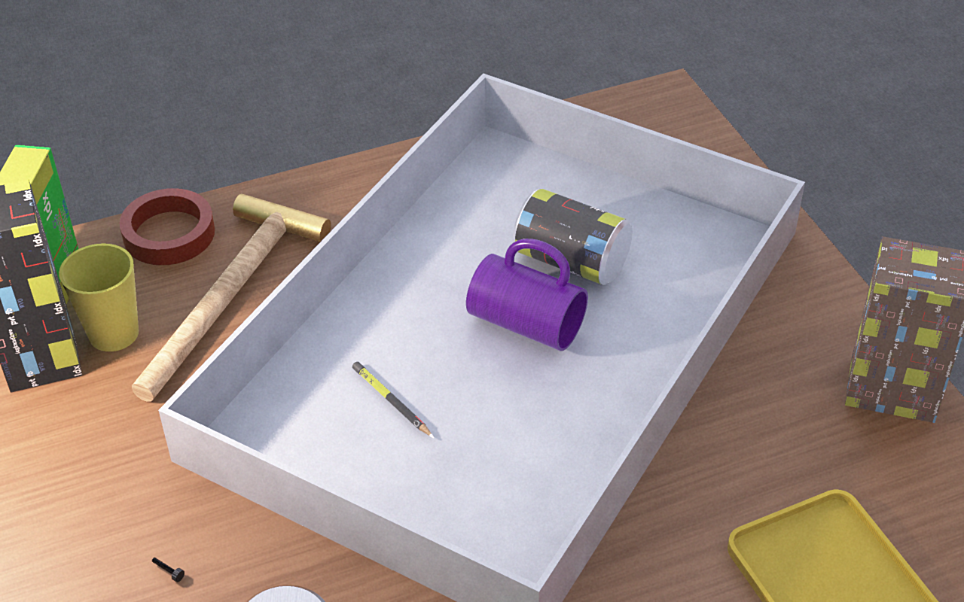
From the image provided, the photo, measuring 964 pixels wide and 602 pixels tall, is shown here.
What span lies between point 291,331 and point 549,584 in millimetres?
434

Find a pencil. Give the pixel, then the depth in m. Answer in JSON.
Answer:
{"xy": [391, 398], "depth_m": 1.446}

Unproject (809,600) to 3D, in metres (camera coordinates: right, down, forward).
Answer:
(0.288, 0.264, 1.286)

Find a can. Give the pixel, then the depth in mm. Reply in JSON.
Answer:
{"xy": [575, 235], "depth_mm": 1529}

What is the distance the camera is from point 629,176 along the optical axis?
1.695 metres

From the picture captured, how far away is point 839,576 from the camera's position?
1304 millimetres

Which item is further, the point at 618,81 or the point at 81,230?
the point at 618,81

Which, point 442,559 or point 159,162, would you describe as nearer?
point 442,559

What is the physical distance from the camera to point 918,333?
4.452 feet

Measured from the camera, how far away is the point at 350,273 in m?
1.585

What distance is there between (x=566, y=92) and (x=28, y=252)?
65.58 inches

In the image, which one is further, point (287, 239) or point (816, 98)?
point (816, 98)

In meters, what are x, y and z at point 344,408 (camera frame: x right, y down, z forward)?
(-0.136, 0.106, 1.449)

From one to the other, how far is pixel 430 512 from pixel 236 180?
1458 millimetres

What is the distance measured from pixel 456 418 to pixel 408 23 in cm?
175.4

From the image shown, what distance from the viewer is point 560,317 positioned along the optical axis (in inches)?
57.24

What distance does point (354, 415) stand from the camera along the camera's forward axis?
1442mm

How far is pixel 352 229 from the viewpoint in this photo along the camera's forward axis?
1.553 m

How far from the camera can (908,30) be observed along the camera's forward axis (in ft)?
9.882
